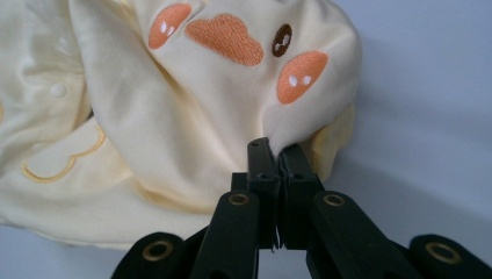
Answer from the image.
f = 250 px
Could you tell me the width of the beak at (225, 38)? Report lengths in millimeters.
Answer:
17 mm
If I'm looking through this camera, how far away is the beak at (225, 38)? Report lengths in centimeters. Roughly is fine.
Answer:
12 cm
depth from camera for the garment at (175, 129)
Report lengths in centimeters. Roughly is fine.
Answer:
14 cm
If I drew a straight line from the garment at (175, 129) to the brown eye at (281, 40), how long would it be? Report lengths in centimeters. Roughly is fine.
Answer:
7 cm
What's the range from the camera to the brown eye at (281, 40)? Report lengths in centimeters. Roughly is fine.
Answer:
11 cm
